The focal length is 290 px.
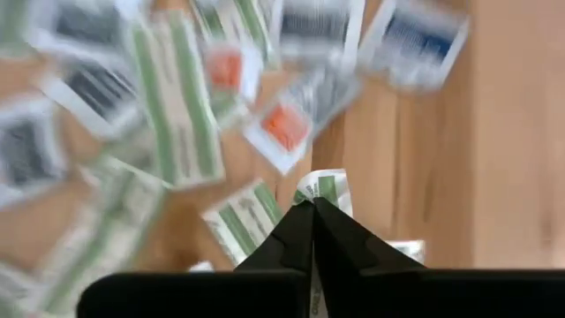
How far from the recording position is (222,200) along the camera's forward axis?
0.488 feet

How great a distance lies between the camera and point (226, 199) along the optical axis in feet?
0.489

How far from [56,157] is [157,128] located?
0.055 m

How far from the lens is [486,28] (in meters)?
0.162

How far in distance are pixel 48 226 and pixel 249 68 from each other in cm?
13.2

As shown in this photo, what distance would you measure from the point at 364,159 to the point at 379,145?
1.1 cm

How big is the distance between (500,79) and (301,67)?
0.112 meters

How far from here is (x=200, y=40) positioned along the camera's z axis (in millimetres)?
156

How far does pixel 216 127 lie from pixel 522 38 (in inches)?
7.10

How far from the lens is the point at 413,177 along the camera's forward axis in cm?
15.2

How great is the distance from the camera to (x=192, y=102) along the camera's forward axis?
15.2 centimetres

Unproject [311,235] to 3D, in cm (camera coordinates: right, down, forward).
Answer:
(0.7, 2.0, 7.4)

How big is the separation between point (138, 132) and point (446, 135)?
166mm

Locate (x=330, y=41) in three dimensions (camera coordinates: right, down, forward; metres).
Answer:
(0.025, -0.065, 0.157)

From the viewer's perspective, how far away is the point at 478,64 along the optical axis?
0.160 m

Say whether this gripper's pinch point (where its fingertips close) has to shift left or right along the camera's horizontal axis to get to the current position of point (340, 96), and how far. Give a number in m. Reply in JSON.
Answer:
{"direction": "right", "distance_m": 0.019}

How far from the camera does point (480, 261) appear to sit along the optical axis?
0.486ft

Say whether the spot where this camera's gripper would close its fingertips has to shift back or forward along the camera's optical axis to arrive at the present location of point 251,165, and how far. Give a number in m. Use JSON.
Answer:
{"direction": "forward", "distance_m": 0.042}

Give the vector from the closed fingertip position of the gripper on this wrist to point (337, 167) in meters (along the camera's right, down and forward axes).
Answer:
(0.017, -0.014, 0.043)

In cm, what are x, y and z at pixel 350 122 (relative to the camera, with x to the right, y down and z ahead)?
(3.5, -2.0, 15.5)

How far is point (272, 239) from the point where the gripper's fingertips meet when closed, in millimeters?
41

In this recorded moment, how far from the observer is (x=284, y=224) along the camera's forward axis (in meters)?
0.080
